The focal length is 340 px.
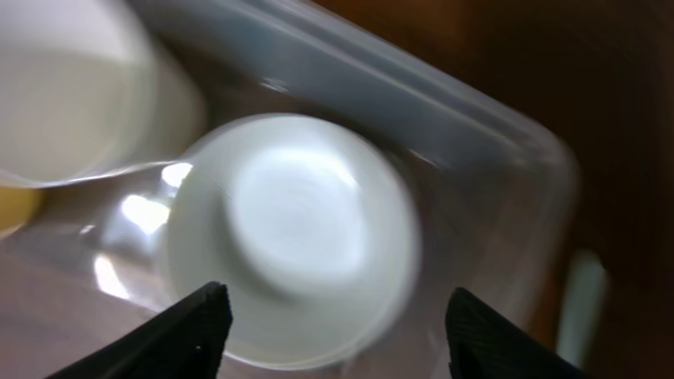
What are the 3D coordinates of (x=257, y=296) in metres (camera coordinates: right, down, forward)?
(-0.049, 0.070, 0.221)

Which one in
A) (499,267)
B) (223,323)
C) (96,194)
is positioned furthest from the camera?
(499,267)

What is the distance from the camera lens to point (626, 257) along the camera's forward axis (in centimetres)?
23.7

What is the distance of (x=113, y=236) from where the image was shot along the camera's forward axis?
21.2cm

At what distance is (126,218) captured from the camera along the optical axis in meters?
0.21

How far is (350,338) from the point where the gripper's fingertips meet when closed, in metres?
0.11

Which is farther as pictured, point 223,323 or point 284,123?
point 284,123

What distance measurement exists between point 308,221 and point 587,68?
0.21 metres

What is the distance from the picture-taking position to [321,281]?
22.2cm

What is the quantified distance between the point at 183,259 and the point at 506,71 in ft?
0.79

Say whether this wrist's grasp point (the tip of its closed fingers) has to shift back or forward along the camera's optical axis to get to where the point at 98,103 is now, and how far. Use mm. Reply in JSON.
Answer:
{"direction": "forward", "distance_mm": 28}

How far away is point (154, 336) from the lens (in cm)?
7.0

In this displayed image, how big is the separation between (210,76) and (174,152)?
0.167 feet

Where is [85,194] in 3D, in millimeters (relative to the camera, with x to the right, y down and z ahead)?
(-153, 4, 209)

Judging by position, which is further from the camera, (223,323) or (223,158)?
(223,158)

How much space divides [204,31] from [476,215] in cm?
20.8

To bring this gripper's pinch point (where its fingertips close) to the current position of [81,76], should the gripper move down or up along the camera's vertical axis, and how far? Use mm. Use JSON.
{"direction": "up", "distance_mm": 75}

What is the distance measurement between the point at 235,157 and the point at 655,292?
30.5 centimetres

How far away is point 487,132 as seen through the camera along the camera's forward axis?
223 millimetres

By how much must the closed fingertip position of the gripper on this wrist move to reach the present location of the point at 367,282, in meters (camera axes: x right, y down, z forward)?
(0.021, 0.025, 0.120)

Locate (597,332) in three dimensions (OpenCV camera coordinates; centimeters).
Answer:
(18.7, 10.2, 24.0)

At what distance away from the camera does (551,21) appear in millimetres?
220

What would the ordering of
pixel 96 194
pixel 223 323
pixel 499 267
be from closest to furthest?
pixel 223 323 → pixel 96 194 → pixel 499 267

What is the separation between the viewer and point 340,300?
0.21 metres

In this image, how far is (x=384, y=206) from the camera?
221 millimetres

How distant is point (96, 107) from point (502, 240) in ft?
0.78
